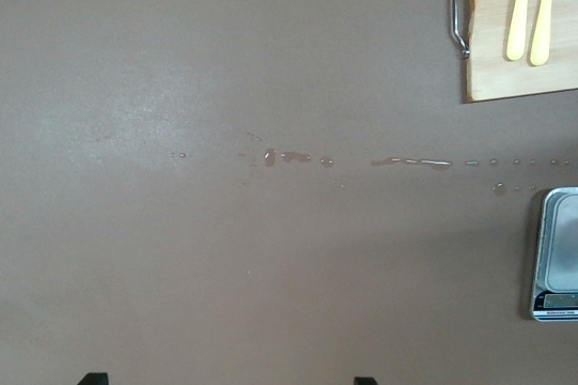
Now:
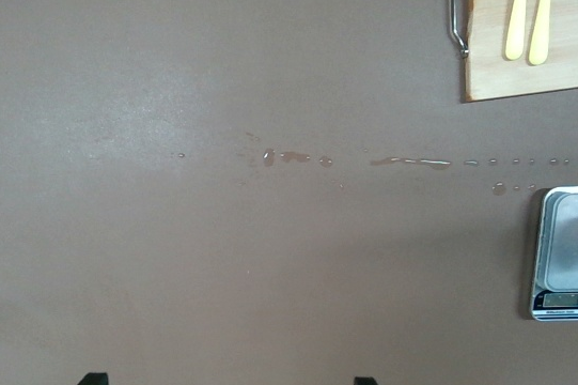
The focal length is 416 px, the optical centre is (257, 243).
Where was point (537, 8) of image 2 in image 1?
[539, 8]
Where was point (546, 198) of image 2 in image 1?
[547, 199]
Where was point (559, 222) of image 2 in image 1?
[560, 223]
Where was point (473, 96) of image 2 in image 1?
[475, 97]
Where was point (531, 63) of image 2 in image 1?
[532, 64]
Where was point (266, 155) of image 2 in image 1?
[267, 155]
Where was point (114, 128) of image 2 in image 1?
[115, 128]
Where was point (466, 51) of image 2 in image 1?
[467, 52]
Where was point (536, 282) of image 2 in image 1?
[537, 283]
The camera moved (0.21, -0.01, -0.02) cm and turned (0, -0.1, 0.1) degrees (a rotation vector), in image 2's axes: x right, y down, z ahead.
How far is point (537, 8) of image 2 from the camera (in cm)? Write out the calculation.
In image 1: (539, 8)
Lens distortion: small
Corrected for the turn = (539, 8) rotated by (0, 0.1, -0.1) degrees = (540, 7)
Parallax in x = 540 − 537 = 3 px, too small to triangulate
Estimated depth ≈ 53.1 cm
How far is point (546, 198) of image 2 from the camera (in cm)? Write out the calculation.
In image 1: (547, 199)
Lens distortion: small
Corrected for the turn = (547, 199) rotated by (0, 0.1, -0.1) degrees = (548, 198)
Parallax in x = 548 − 546 = 2 px, too small to triangulate
Estimated depth ≈ 58.3 cm
